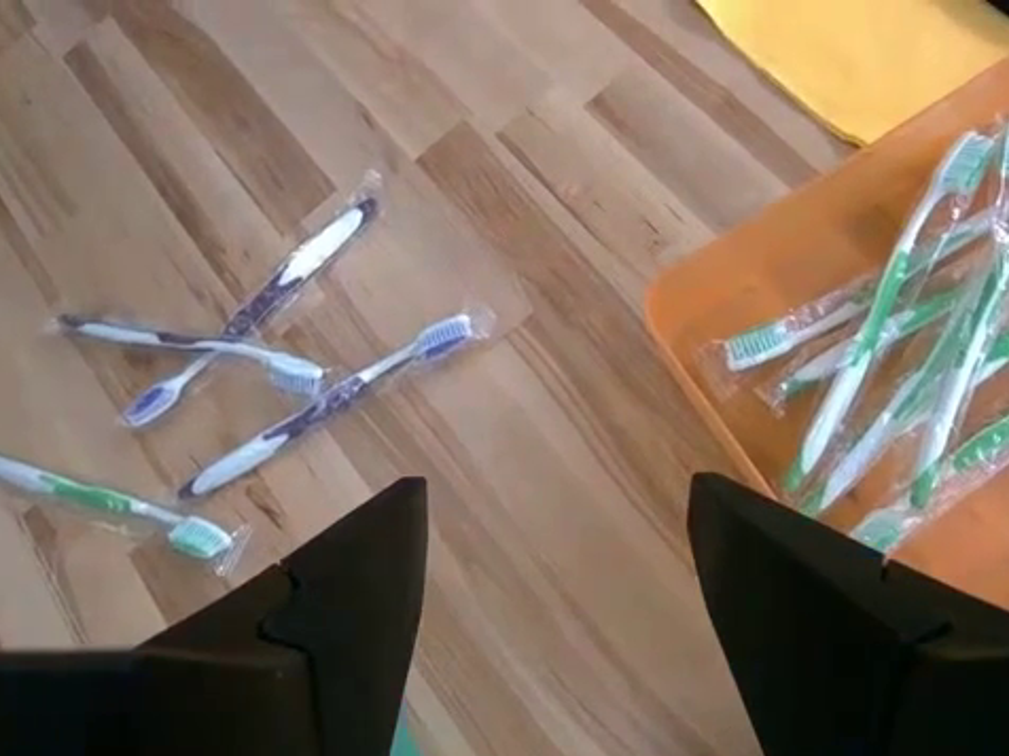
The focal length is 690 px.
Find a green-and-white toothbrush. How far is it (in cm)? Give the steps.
Pixel: (961, 172)
Opposite edges: (784, 477), (981, 136)
Span in pixels = sqrt((981 - 784)**2 + (477 - 136)**2) = 394 px
Actual span ~ 17.7 cm
Distance from the camera = focal length * actual span / span in pixels = 690 * 17.7 / 394 = 31.0 cm
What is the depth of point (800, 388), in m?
0.32
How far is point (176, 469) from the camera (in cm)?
38.1
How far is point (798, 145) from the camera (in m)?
0.35
